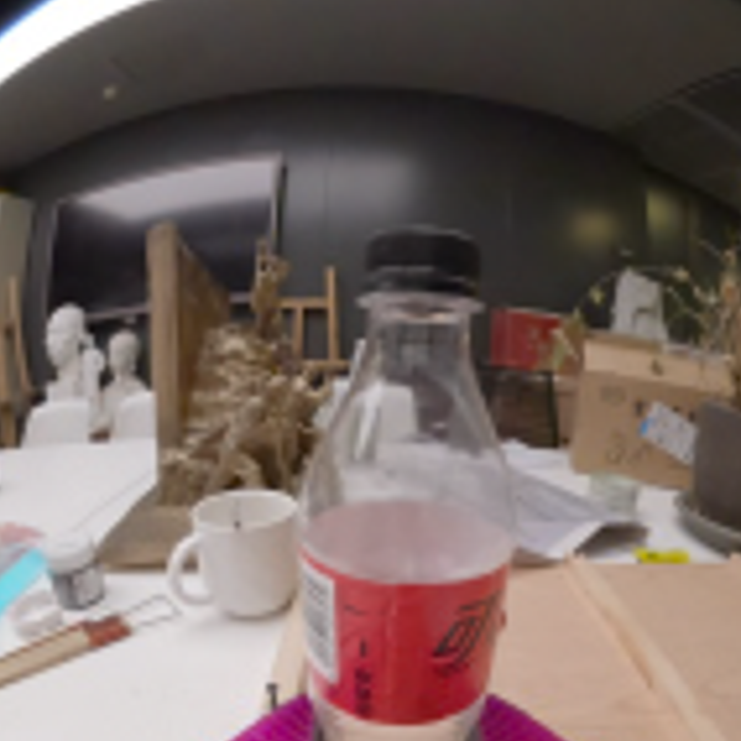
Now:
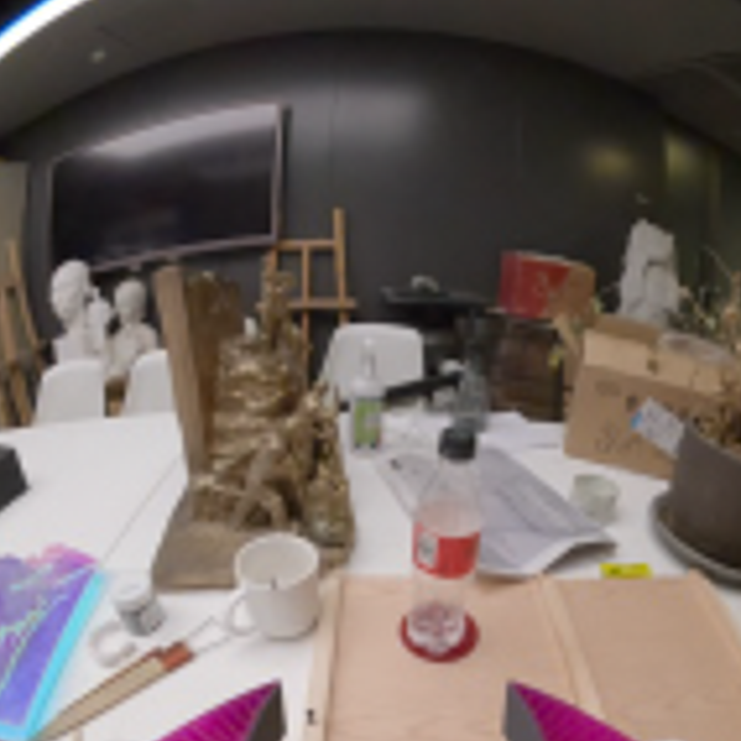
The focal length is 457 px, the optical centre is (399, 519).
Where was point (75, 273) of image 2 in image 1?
[71, 319]
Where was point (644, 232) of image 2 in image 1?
[631, 280]
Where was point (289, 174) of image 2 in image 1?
[284, 233]
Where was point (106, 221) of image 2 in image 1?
[105, 270]
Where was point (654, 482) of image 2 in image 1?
[670, 491]
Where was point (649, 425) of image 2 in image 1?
[659, 430]
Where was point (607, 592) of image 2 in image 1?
[648, 575]
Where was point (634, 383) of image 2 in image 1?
[639, 387]
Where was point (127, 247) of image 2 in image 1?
[123, 298]
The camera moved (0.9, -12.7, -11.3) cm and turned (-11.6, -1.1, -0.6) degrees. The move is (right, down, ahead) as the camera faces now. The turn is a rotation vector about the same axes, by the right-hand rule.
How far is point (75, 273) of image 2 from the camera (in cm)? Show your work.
Match in image 1: (71, 319)
Lens distortion: too large to triangulate
Depth by eye ≈ 164.9 cm
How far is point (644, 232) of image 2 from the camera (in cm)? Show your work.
Match in image 1: (631, 280)
Lens distortion: too large to triangulate
Depth by eye ≈ 170.2 cm
